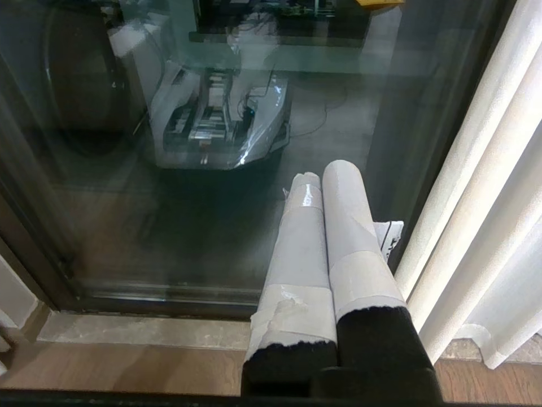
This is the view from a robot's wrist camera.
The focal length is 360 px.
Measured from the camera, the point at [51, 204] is 0.77m away.
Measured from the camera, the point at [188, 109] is 0.60m away.
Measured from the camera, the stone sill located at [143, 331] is 0.97m away.
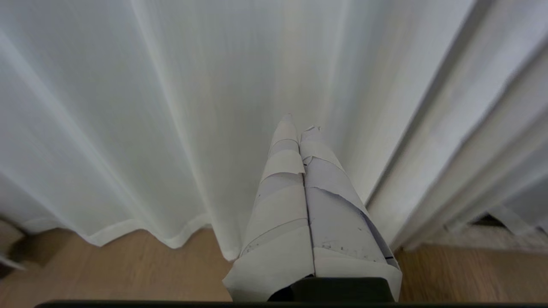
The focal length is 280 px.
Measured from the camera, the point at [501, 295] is 0.81m away.
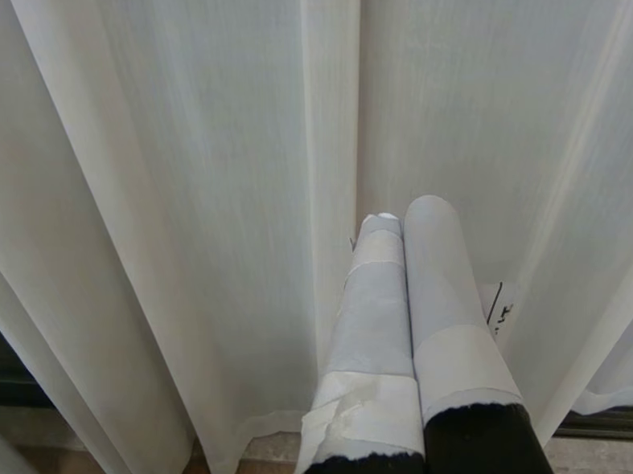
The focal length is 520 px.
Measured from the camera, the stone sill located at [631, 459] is 0.80m away.
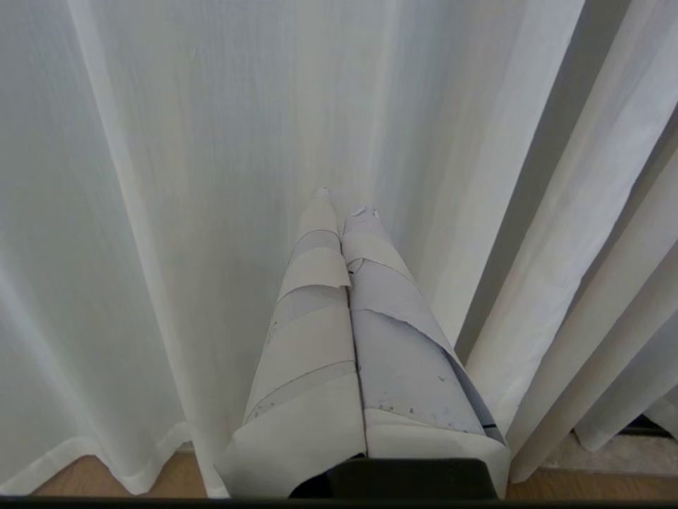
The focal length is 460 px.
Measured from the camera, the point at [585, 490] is 0.88m away.
